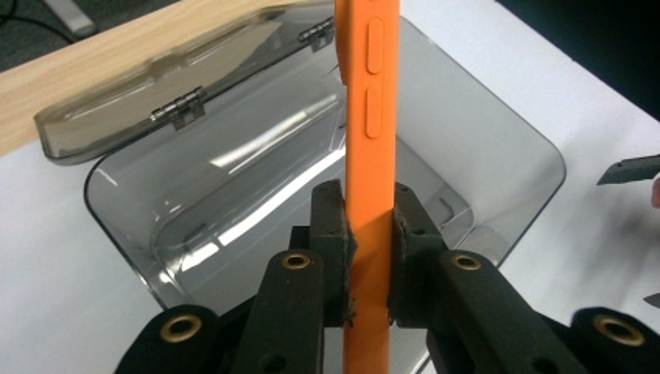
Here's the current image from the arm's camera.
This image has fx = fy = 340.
Give me the depth of the open box near <498, 156>.
=> 25.2 cm
Could you check if point <27, 127> is closer to the camera than 50 cm? (Y/N)
=> Y
I'd like the distance from the camera to point <399, 123>.
=> 31.9 cm
What's the camera's distance to the case near <369, 147>?
=> 8.5 cm
How far are point <27, 127> and the case near <369, 147> from each other?
=> 32.3 cm
Range to point <498, 119>?
=> 23.5 cm
